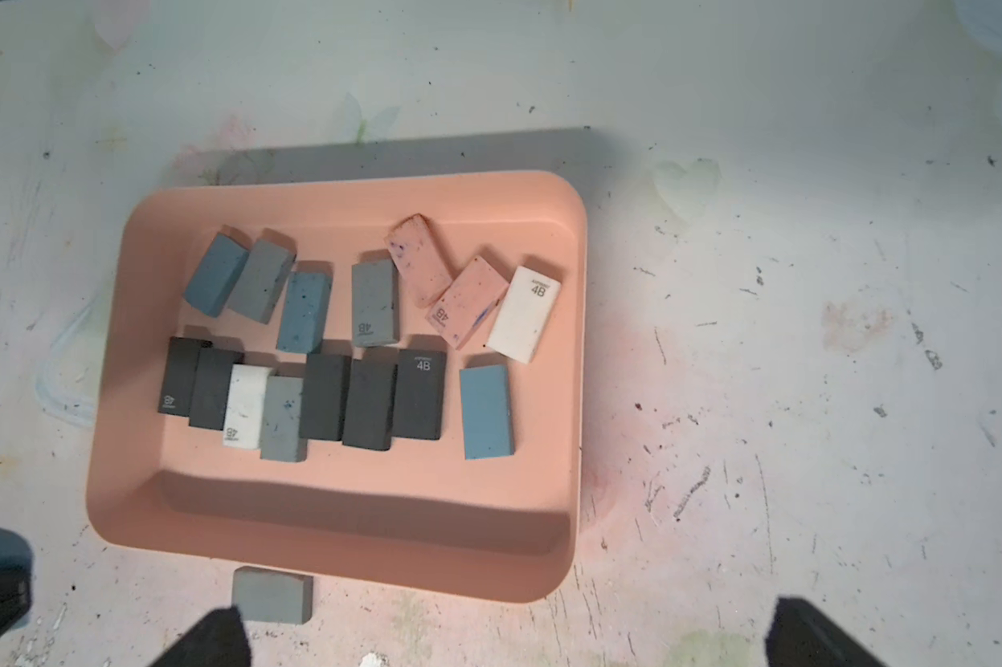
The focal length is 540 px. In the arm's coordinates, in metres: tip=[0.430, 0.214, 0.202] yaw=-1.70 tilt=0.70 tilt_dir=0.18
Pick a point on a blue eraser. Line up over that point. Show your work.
Blue eraser: at (484, 382)
Spot straight below the gripper: (587, 499)
Offset right in the picture ≈ -0.051 m
Offset up in the picture ≈ 0.055 m
Picture right, in the arm's axes = (cos(yaw), sin(yaw)) = (cos(-1.70), sin(-1.70)) = (-0.129, -0.992)
Picture up, in the arm's axes = (-sin(yaw), cos(yaw)) = (0.992, -0.129)
Move = offset right * picture right + offset up * picture up = -0.051 * (-0.129, -0.992) + 0.055 * (0.992, -0.129) = (0.061, 0.043) m
Goal = tip + move = (0.430, 0.214) + (0.061, 0.043) = (0.491, 0.257) m
Distance to move = sqrt(0.061^2 + 0.043^2) = 0.075 m
Lined up already (within 0.02 m)? 0.075 >= 0.02, so no
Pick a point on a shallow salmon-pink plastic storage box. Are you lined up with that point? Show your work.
Shallow salmon-pink plastic storage box: at (415, 515)
Spot straight below the gripper: (587, 499)
Offset right in the picture ≈ -0.092 m
Offset up in the picture ≈ -0.011 m
Picture right, in the arm's axes = (cos(yaw), sin(yaw)) = (cos(-1.70), sin(-1.70)) = (-0.129, -0.992)
Picture up, in the arm's axes = (-sin(yaw), cos(yaw)) = (0.992, -0.129)
Move = offset right * picture right + offset up * picture up = -0.092 * (-0.129, -0.992) + (-0.011) * (0.992, -0.129) = (0.001, 0.093) m
Goal = tip + move = (0.430, 0.214) + (0.001, 0.093) = (0.431, 0.307) m
Distance to move = sqrt(0.001^2 + 0.093^2) = 0.093 m
Lined up (within 0.02 m)? 0.093 >= 0.02, so no
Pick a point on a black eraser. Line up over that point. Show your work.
Black eraser: at (419, 372)
Spot straight below the gripper: (587, 499)
Offset right in the picture ≈ -0.087 m
Offset up in the picture ≈ 0.061 m
Picture right, in the arm's axes = (cos(yaw), sin(yaw)) = (cos(-1.70), sin(-1.70)) = (-0.129, -0.992)
Picture up, in the arm's axes = (-sin(yaw), cos(yaw)) = (0.992, -0.129)
Move = offset right * picture right + offset up * picture up = -0.087 * (-0.129, -0.992) + 0.061 * (0.992, -0.129) = (0.072, 0.078) m
Goal = tip + move = (0.430, 0.214) + (0.072, 0.078) = (0.502, 0.292) m
Distance to move = sqrt(0.072^2 + 0.078^2) = 0.106 m
Lined up already (within 0.02 m)? 0.106 >= 0.02, so no
